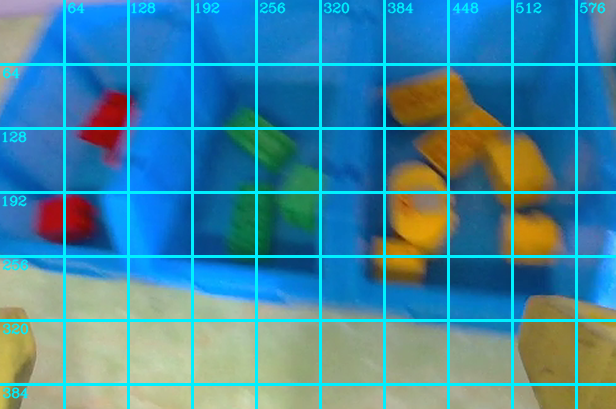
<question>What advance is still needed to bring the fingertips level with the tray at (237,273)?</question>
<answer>205 millimetres.</answer>
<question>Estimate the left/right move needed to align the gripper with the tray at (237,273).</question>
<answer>Left by 22 millimetres.</answer>
